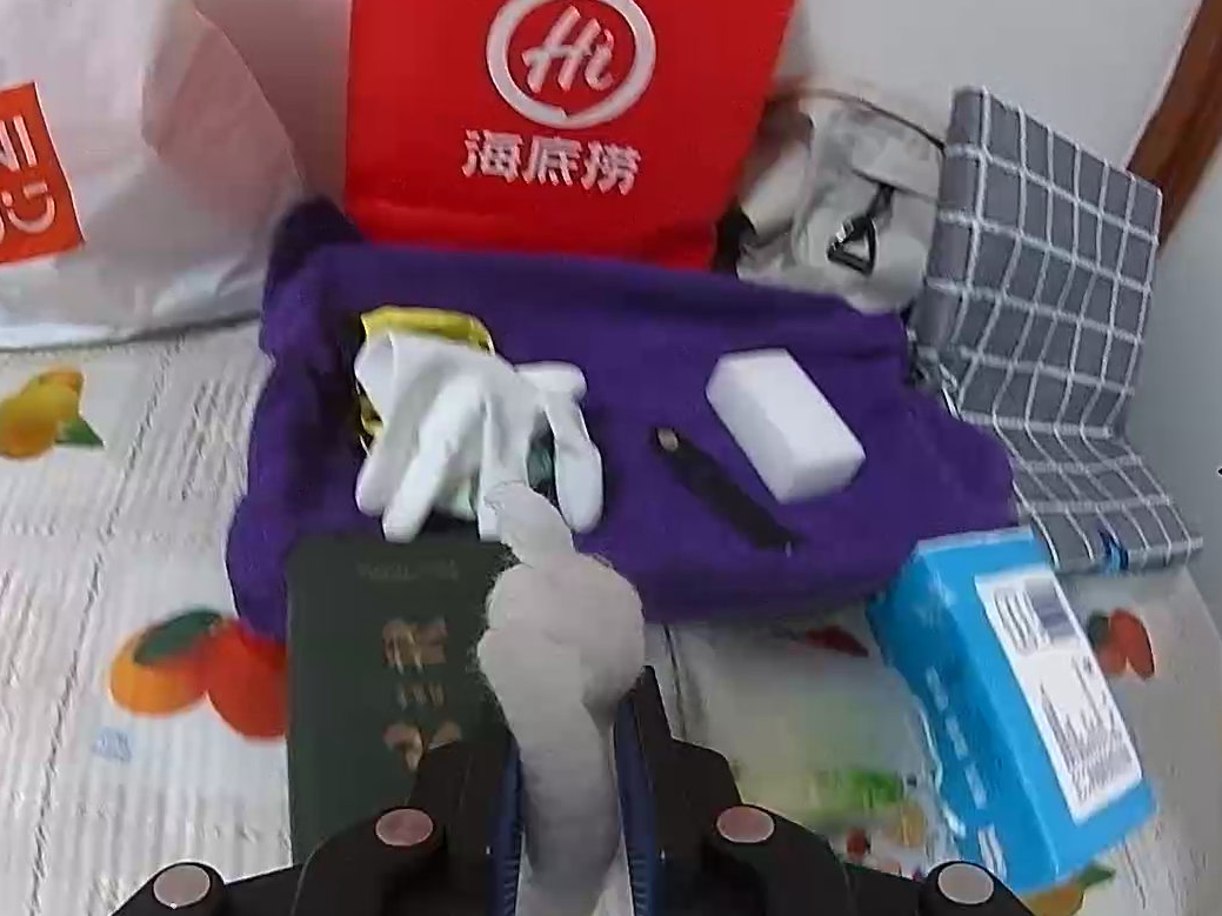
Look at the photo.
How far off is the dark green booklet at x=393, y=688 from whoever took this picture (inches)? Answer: 7.8 inches
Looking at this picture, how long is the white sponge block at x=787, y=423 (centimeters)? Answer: 9.0 centimeters
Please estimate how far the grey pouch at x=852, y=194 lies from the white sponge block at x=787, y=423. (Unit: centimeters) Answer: 18.9 centimeters
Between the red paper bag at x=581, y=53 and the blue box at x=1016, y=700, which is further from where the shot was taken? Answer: the red paper bag
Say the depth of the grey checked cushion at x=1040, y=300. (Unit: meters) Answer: 0.399 meters
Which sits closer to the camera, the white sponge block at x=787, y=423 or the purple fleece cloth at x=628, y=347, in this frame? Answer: the white sponge block
